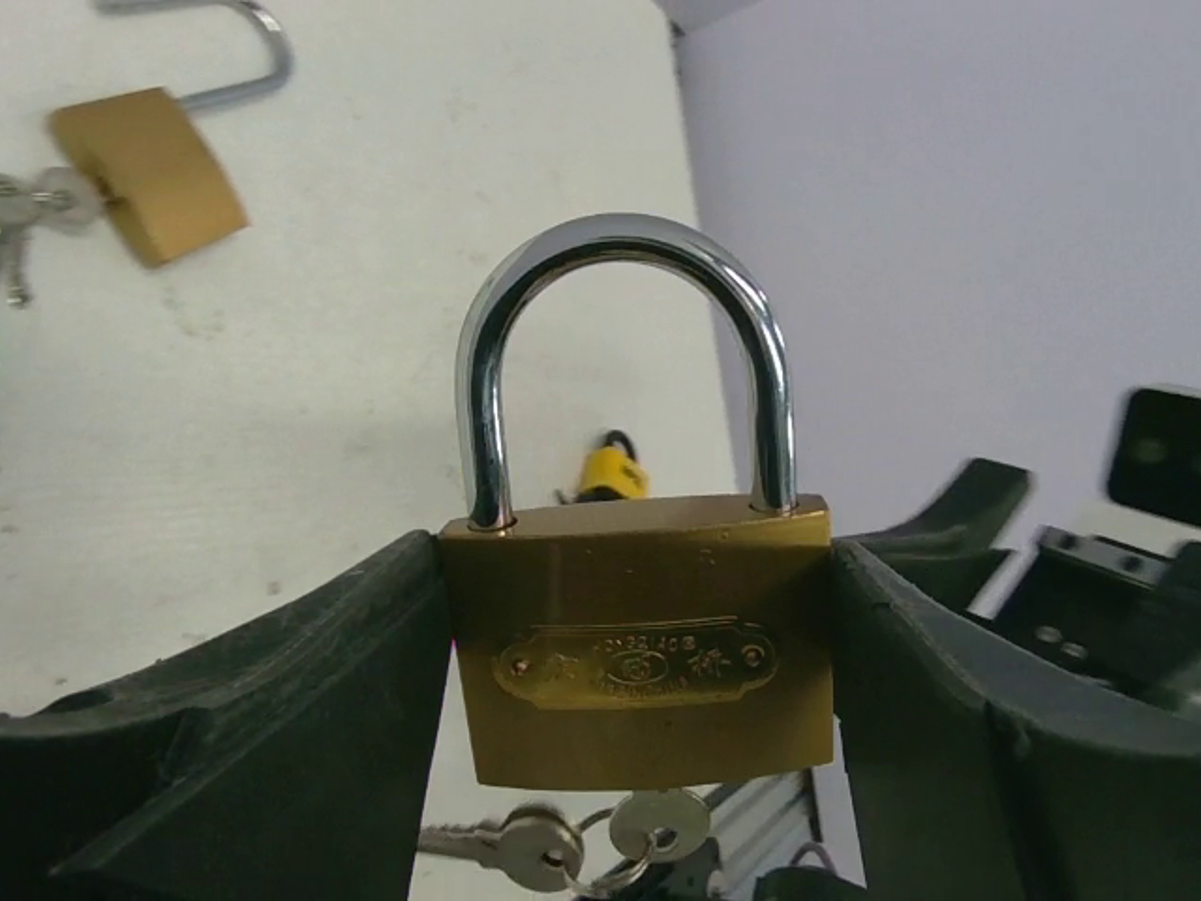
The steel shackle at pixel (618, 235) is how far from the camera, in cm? The depth is 12.3 centimetres.
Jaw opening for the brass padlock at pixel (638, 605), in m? Approximately 0.060 metres.
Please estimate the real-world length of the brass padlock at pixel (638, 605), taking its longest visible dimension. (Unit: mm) Around 96 millimetres, longest side.
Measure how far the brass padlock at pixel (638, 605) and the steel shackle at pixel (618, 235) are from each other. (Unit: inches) It comes to 2.3 inches.
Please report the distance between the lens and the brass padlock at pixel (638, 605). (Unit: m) Approximately 0.135 metres.
